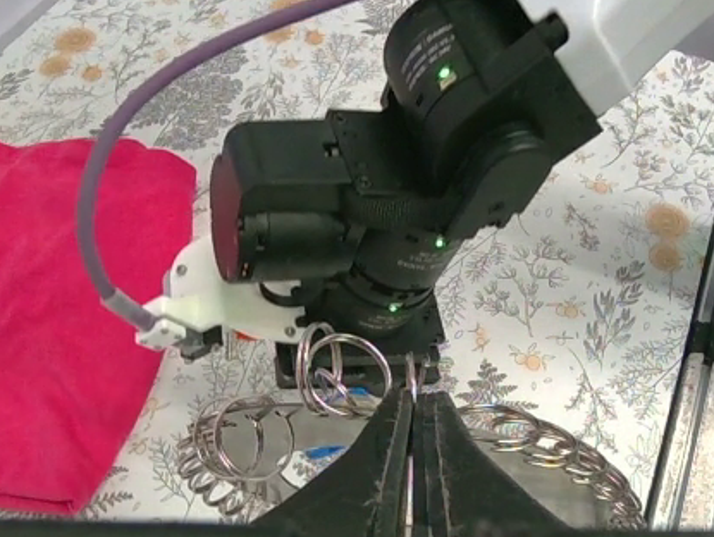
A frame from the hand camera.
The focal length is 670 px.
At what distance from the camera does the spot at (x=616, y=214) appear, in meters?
About 0.579 meters.
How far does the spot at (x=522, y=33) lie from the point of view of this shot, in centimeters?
Somewhere near 24.6 centimeters.
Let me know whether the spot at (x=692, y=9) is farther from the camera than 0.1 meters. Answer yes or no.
yes
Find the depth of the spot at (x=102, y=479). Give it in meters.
It's roughly 0.455 meters from the lens.
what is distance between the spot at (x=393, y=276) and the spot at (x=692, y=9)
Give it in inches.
Best guess: 6.6 inches.
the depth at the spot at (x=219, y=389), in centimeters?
It's 49.9 centimeters away.
